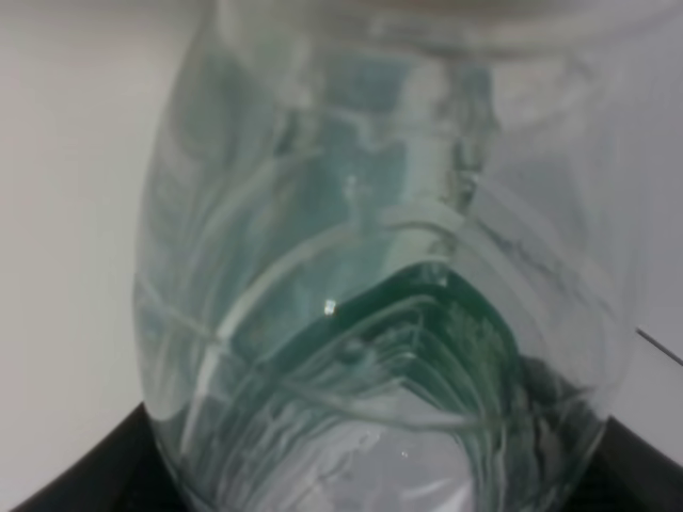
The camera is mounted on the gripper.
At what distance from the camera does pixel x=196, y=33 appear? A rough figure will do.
20 centimetres
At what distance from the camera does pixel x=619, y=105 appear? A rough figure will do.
22 centimetres
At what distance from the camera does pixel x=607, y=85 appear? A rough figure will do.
22 centimetres
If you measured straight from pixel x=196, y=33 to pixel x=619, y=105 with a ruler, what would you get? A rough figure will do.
14 centimetres
